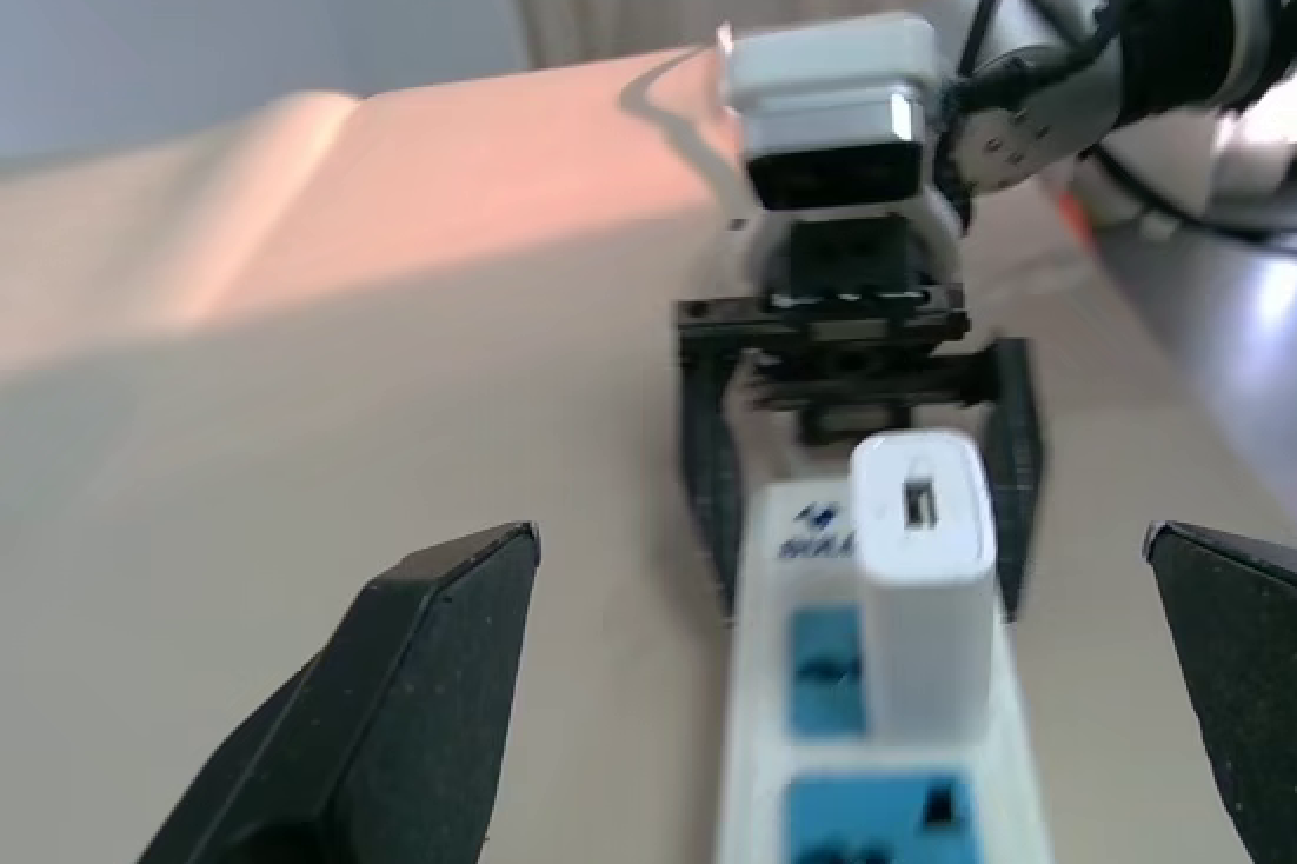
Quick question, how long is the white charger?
~6.0 centimetres

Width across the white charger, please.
~2.2 centimetres

